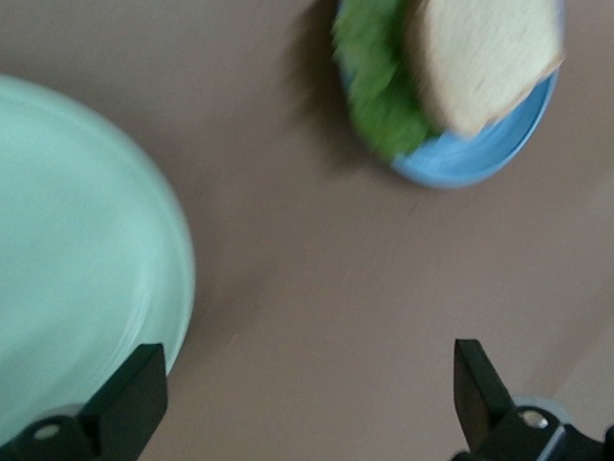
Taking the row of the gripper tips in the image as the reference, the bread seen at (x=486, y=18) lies above it.
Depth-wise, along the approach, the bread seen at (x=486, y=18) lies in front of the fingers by 12.3 cm.
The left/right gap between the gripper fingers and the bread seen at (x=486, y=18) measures 9.1 cm right.
